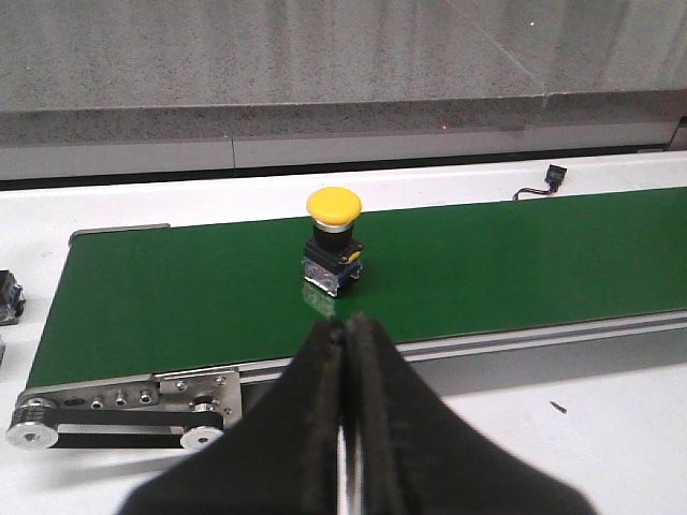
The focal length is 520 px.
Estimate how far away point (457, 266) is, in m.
0.43
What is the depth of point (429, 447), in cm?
6.5
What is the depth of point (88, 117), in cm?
55.0
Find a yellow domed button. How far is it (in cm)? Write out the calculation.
Location: (335, 206)
Opposite edges: (307, 206), (361, 206)
Size in pixels = 361 - 307 = 54 px
True size ~ 3.5 cm
Distance = focal length * true size / size in pixels = 520 * 3.5 / 54 = 33.7 cm
